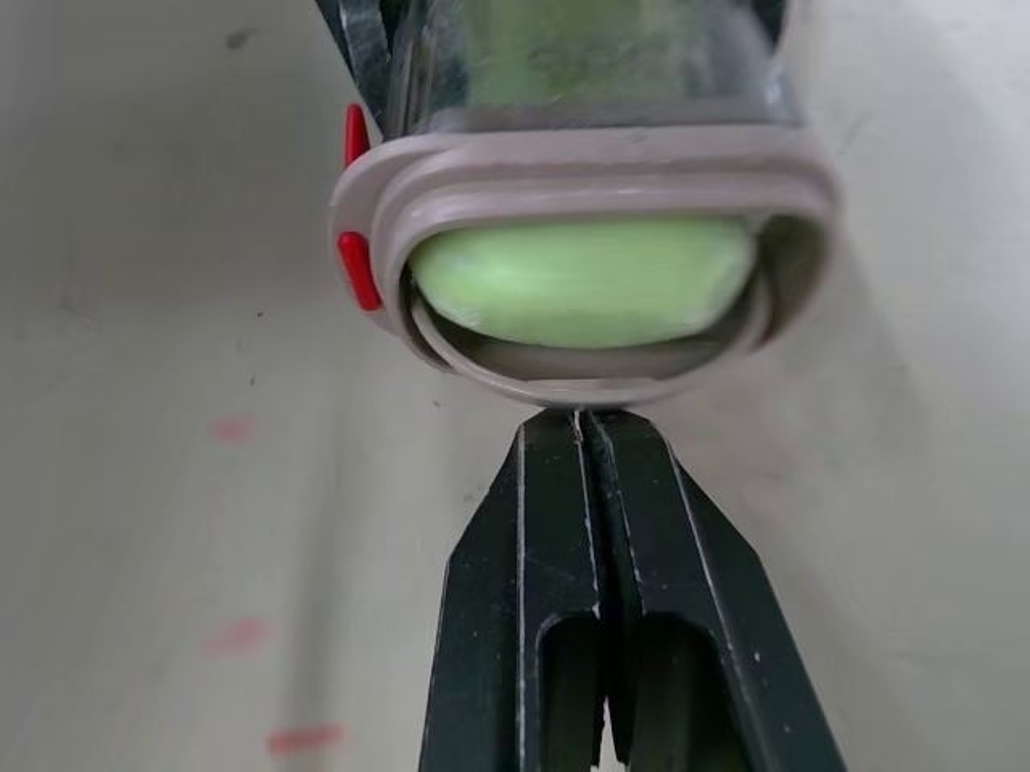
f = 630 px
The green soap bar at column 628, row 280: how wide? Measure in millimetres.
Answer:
15 millimetres wide.
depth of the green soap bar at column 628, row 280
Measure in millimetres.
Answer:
71 millimetres or so.
